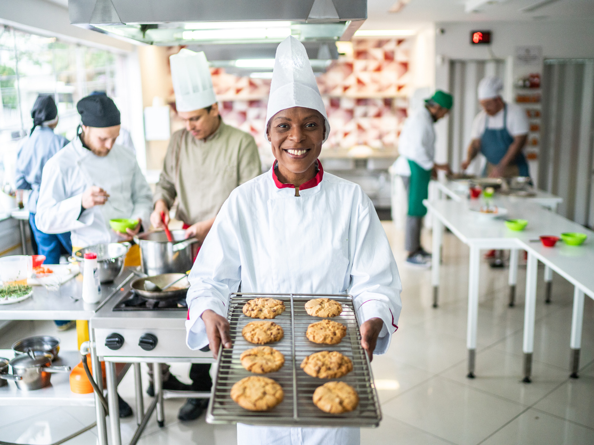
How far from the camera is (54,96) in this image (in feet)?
16.5

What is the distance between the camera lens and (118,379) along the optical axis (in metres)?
2.23

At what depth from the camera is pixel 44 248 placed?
377cm

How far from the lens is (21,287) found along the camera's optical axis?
7.07 feet

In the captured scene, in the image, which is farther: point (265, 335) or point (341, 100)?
point (341, 100)

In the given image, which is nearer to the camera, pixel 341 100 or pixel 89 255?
pixel 89 255

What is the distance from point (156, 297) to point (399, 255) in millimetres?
4119

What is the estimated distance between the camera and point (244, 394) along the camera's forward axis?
3.75 ft

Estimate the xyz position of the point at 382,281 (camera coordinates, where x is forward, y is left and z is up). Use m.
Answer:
(1.49, -0.25, -0.17)

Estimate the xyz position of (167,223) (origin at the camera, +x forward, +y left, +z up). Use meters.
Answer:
(2.55, 0.63, -0.01)

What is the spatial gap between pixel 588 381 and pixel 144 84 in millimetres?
5884

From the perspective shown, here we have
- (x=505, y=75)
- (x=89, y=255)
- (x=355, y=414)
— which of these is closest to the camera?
(x=355, y=414)

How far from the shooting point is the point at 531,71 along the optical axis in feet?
20.7

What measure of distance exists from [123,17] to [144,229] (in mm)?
1361

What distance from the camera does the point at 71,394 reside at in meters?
2.09

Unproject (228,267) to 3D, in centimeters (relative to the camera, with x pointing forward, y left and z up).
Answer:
(152, 20, -13)

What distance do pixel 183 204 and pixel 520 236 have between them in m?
2.05

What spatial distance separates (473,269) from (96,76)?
4908 mm

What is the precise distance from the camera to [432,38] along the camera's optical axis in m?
6.36

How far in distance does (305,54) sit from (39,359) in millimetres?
1670

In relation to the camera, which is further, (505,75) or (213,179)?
(505,75)

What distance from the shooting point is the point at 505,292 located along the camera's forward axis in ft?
14.9

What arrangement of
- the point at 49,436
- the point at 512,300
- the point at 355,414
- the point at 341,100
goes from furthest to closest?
the point at 341,100, the point at 512,300, the point at 49,436, the point at 355,414
